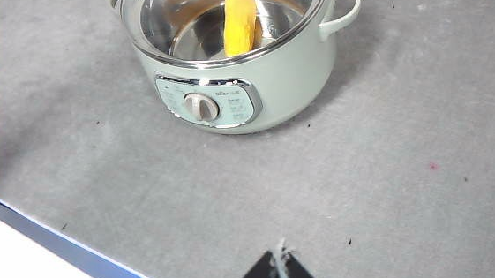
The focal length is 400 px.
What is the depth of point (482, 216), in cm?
42.2
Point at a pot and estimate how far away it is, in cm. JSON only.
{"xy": [248, 92], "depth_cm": 42.6}
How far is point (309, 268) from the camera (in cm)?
42.4
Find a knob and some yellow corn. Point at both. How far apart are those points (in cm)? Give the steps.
Knob: at (200, 105), depth ≈ 43.5 cm
Yellow corn: at (237, 33), depth ≈ 48.8 cm
Gap across the image ≈ 10.4 cm
Depth gap = 48.8 − 43.5 = 5.3 cm
Total distance = √(gap across the image² + depth gap²) = √(10.4² + 5.3²) = 11.7 cm
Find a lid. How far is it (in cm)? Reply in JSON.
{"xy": [173, 17], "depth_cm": 52.5}
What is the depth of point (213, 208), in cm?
47.4
